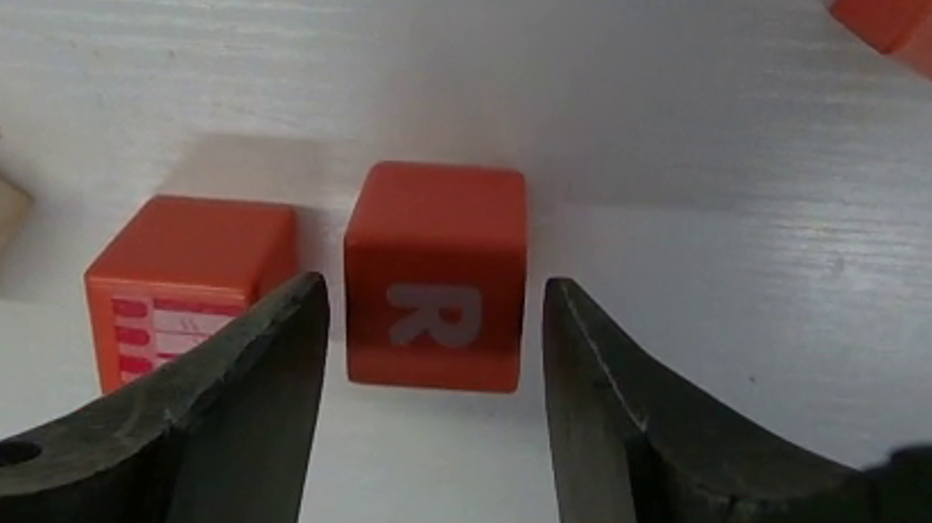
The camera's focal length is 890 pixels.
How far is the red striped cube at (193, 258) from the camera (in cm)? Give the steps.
Actual span: about 3.9 cm
Edge pixels: (94, 329), (271, 204)
Span in the image = sqrt((271 - 94)^2 + (329 - 204)^2) = 217 px
Distance = focal length * actual span / span in the image = 890 * 3.9 / 217 = 16.0 cm
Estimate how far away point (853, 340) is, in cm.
17.7
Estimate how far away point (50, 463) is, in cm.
7.2
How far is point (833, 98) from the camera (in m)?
0.158
